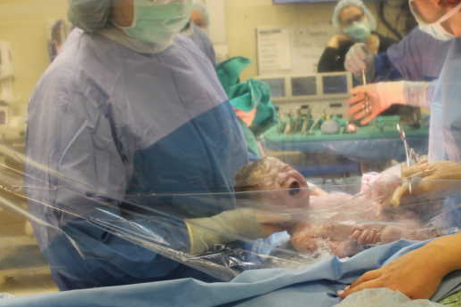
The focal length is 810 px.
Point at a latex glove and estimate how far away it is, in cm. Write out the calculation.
Position in the image: (234, 227)
Edge pixels: (189, 235), (291, 217)
Apparent size = √((291 − 189)² + (235 − 217)²) = 104 px
Physical size ≈ 21.4 cm
Depth = focal length × physical size / apparent size = 810 × 21.4 / 104 = 166.7 cm
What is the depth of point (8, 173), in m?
1.619
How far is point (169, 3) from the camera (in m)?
1.634
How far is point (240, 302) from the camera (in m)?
1.610
